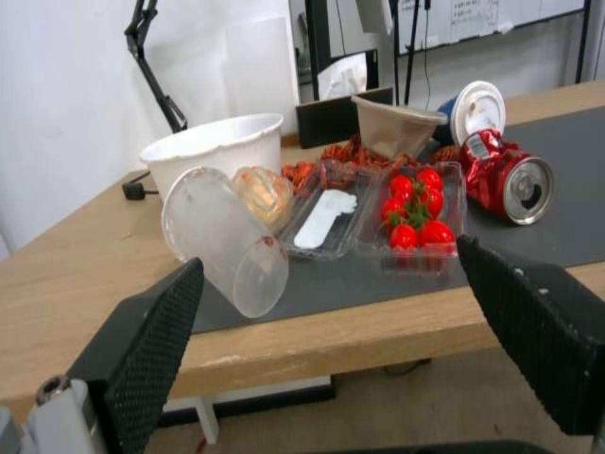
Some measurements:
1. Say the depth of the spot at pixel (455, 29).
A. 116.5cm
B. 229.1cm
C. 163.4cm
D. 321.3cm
B
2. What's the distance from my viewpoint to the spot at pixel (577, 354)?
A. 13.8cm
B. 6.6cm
B
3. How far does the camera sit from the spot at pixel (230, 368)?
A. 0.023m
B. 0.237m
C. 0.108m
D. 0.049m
B
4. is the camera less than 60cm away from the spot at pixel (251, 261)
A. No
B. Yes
B
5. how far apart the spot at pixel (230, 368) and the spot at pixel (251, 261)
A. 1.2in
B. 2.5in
B
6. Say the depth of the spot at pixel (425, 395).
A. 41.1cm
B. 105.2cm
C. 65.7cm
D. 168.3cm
B
